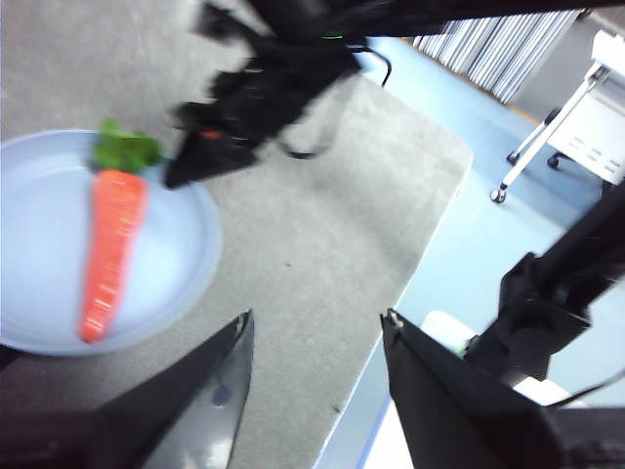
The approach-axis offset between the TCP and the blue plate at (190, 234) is 30 cm.
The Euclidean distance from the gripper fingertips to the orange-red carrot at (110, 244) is 32 cm.
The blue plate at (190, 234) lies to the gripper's left.
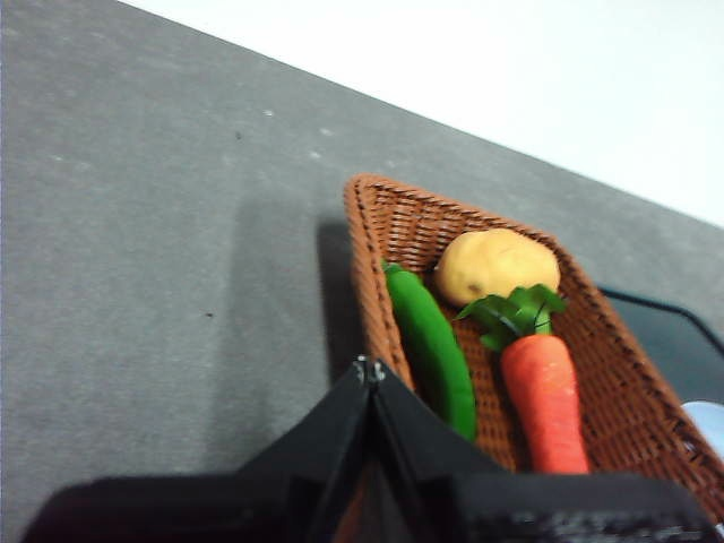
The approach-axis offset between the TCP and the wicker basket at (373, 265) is 15 cm.
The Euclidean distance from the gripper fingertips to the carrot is 19 cm.
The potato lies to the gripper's right.
